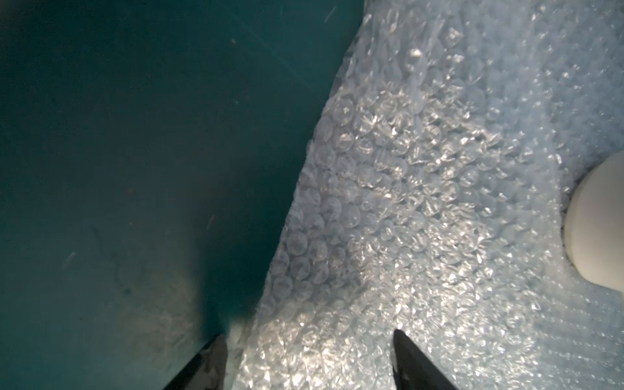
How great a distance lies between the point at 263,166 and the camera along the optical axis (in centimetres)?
9.5

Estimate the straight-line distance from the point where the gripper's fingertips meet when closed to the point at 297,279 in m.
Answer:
0.018

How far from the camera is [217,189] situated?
0.093 metres

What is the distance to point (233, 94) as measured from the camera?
89 millimetres

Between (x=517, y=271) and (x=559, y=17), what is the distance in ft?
0.382

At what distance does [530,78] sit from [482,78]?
1.08 inches

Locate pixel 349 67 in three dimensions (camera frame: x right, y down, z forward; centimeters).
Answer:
(1.6, -5.2, 9.1)

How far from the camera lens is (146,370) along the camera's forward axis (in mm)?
96

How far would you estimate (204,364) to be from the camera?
72mm

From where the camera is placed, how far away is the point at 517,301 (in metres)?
0.126

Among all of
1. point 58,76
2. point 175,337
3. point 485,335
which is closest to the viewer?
point 58,76

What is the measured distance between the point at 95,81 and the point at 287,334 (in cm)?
12.3

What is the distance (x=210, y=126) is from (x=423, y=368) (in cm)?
11.1

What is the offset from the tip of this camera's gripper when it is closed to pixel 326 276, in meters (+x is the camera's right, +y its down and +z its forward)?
(0.008, -0.016, 0.010)

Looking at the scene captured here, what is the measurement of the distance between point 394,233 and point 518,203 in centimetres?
6.6

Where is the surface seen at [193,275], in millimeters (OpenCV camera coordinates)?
(-51, 31, 95)

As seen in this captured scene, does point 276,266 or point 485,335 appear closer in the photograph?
point 276,266

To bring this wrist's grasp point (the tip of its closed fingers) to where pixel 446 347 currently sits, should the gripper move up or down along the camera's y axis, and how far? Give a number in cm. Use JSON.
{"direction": "down", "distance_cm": 2.8}

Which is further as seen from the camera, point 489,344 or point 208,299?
point 489,344

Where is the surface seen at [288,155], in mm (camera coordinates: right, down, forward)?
(-9, -18, 97)

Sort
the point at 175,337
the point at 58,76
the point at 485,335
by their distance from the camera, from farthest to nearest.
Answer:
1. the point at 485,335
2. the point at 175,337
3. the point at 58,76

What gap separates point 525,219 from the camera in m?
0.113

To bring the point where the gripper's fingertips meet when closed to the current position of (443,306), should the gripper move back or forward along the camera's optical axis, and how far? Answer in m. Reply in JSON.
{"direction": "forward", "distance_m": 0.023}

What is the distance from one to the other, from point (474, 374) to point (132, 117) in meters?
0.217

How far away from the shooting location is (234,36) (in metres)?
0.086

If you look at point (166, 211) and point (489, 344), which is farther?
point (489, 344)

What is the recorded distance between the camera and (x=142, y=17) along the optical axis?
0.078 metres
